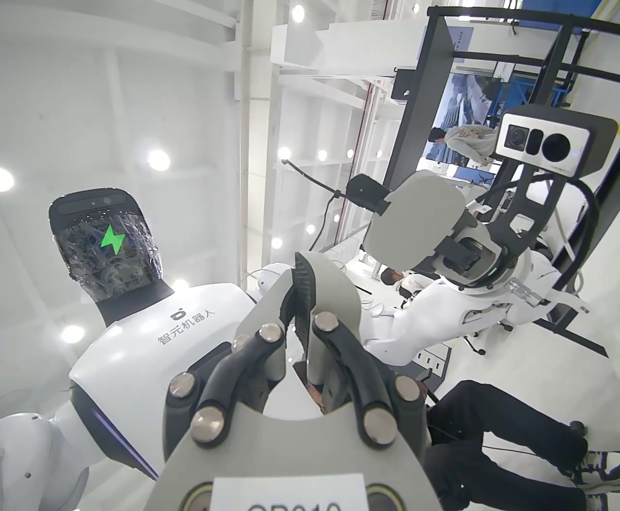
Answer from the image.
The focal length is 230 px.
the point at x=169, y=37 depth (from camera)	80.7 inches
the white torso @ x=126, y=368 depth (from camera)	11.1 inches
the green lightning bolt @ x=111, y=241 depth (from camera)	16.4 inches
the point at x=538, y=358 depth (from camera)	48.7 inches
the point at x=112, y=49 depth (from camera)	70.8 inches
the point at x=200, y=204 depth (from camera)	119.6 inches
